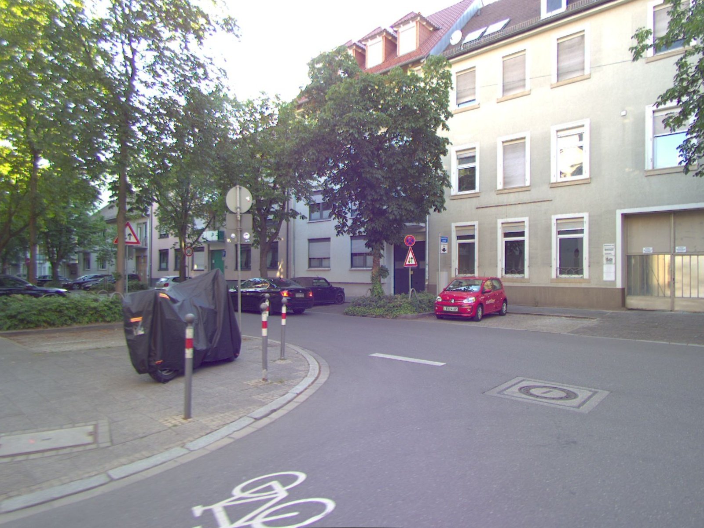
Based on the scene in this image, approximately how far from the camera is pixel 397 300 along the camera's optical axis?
16.0 m

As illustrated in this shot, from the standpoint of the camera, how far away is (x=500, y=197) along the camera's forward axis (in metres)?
20.1

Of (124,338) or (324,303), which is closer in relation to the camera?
(124,338)

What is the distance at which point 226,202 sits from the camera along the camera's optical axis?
32.4 feet

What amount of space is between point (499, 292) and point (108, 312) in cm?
1334

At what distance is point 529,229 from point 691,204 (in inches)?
223

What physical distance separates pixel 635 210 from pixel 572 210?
225 cm

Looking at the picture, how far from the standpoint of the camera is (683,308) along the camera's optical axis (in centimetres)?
1601

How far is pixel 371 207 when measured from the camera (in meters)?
17.6

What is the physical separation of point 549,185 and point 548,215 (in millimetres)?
1243

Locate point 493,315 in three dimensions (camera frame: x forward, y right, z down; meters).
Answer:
(15.47, 5.05, 1.76)

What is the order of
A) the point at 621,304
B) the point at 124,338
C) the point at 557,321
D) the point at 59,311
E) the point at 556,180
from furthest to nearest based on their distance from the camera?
the point at 556,180, the point at 621,304, the point at 557,321, the point at 59,311, the point at 124,338

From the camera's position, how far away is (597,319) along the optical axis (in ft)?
45.0

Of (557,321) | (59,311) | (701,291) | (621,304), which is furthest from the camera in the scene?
(621,304)

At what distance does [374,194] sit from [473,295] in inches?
194

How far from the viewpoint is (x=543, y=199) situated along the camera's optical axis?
18791mm

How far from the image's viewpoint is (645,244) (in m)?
16.9

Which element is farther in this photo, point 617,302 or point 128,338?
point 617,302

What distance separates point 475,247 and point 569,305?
4954 mm

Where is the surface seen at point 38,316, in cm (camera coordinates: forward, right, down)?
(1140, -821, 133)

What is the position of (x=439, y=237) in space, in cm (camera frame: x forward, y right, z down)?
(1926, 391, -112)

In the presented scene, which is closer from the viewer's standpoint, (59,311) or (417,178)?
(59,311)

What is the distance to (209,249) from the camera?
36838mm
